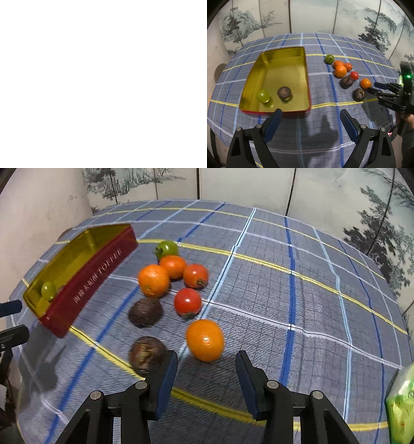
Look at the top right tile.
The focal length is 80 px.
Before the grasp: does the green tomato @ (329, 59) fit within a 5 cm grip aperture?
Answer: yes
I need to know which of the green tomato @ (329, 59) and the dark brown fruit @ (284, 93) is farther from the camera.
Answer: the green tomato
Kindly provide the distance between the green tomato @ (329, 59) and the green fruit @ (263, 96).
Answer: roughly 23.9 cm
